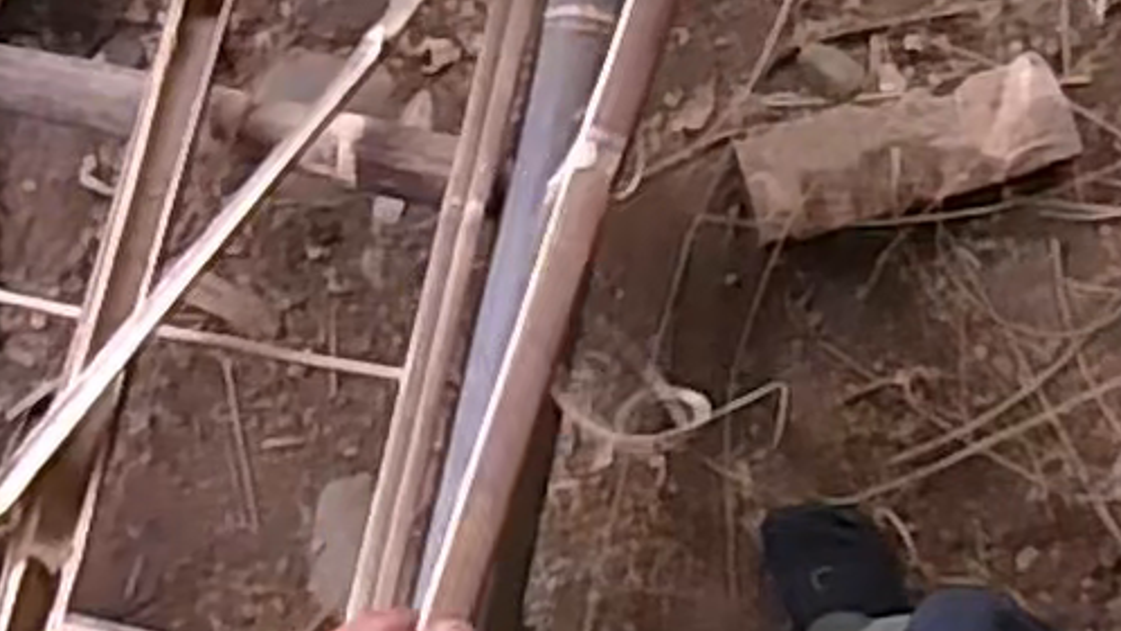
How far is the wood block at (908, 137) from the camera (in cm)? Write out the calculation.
Edges: (745, 199), (1075, 112)
True span ~ 30.3 cm
Apparent span = sqrt((1075 - 745)**2 + (199 - 112)**2) = 341 px
Focal length ~ 1520 px
Depth = focal length * true span / apparent span = 1520 * 30.3 / 341 = 135.1 cm
